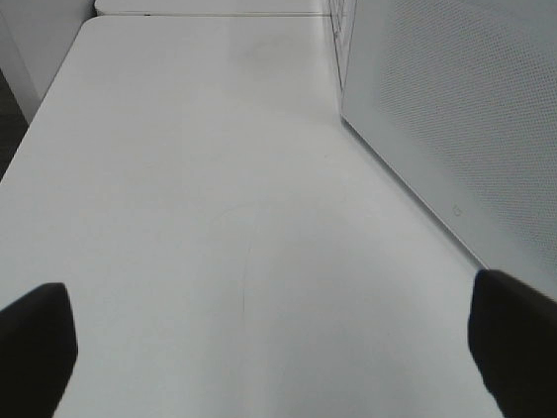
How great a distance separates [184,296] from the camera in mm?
410

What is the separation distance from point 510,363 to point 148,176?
43.4 cm

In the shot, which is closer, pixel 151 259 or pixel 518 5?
pixel 518 5

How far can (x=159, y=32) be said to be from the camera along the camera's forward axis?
0.67m

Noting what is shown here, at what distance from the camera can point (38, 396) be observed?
0.10 meters

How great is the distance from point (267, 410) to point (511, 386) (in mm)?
274

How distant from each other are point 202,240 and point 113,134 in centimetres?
18.3

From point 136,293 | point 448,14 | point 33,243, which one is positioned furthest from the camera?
point 33,243

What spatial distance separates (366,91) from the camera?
484 mm

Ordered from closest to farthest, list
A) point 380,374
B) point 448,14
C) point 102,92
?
point 448,14, point 380,374, point 102,92

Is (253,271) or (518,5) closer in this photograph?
(518,5)

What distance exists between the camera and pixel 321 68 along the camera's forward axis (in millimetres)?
620

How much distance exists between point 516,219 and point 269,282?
19.7 cm

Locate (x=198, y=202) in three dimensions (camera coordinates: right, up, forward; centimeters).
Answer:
(-7.8, 0.6, 47.5)

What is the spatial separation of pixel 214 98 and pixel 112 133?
0.12 m

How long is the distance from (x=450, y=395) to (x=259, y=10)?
569 mm

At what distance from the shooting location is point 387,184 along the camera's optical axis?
19.45 inches

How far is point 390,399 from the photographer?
0.36 m

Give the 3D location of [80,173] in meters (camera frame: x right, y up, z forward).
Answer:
(-0.203, 0.036, 0.498)

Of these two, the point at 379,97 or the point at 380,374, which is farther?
the point at 379,97

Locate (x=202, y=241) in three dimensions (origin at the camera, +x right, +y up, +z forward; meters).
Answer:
(-0.070, -0.029, 0.446)

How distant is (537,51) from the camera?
0.964 ft

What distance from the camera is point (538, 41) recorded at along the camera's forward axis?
29.1cm
